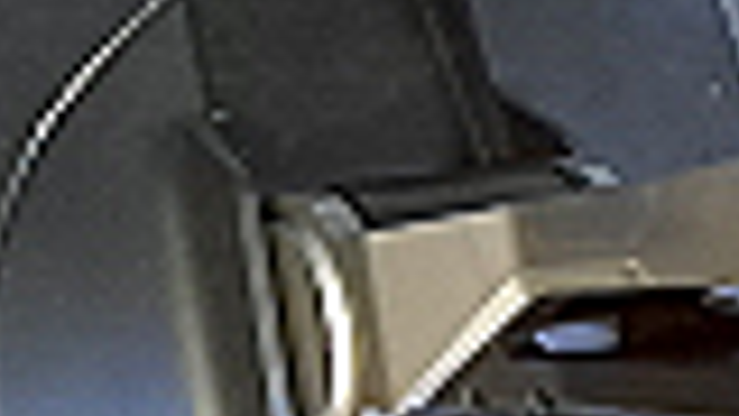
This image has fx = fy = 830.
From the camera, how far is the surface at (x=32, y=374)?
369 millimeters.

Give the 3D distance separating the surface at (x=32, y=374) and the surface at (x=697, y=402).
277 millimeters.

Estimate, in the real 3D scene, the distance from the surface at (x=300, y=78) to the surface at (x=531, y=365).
269 millimeters.

